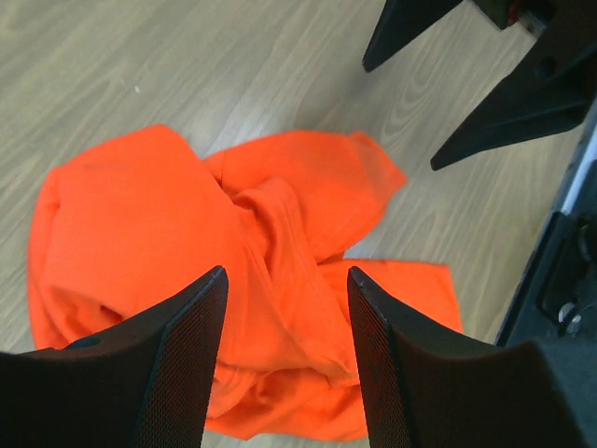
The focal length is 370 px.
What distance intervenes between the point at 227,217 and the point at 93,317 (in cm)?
10.4

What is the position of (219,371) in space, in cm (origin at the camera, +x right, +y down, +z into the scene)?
(-4.8, 8.3, 21.3)

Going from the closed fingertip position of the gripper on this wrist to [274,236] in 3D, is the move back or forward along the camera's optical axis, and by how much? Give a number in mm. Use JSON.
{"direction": "forward", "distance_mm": 88}

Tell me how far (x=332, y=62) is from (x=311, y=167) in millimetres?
123

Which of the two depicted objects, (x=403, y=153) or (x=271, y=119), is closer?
(x=271, y=119)

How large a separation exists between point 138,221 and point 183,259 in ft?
0.114

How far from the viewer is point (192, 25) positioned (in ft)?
0.986

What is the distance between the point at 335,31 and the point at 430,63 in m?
0.103

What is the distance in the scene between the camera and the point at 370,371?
0.099m

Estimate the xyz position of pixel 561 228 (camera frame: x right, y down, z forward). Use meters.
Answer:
(0.268, 0.000, 0.373)

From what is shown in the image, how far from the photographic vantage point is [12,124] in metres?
0.253

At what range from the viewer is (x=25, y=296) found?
0.239 meters

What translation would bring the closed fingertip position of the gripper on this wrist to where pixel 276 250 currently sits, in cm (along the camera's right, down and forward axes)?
(-0.9, -0.5, 8.5)

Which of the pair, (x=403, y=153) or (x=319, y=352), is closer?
(x=319, y=352)

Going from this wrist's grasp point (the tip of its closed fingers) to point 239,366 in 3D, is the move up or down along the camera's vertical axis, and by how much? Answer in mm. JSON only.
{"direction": "down", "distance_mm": 61}

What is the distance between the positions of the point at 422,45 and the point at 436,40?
0.063 ft

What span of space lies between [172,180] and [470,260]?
0.271m

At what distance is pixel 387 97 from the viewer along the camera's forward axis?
343mm

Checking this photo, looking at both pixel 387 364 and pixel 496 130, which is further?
pixel 496 130

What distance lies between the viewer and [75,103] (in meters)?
0.266

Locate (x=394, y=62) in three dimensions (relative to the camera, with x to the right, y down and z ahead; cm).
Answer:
(9.0, -16.1, 35.2)

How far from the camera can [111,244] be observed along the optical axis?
20.4cm

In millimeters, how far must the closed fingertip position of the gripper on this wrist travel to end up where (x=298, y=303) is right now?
96

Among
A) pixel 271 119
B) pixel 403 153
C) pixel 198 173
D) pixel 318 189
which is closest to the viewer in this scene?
pixel 198 173

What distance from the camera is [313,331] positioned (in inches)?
9.48

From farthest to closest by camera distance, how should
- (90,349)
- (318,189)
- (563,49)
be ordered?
1. (318,189)
2. (563,49)
3. (90,349)

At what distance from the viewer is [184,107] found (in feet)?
0.945
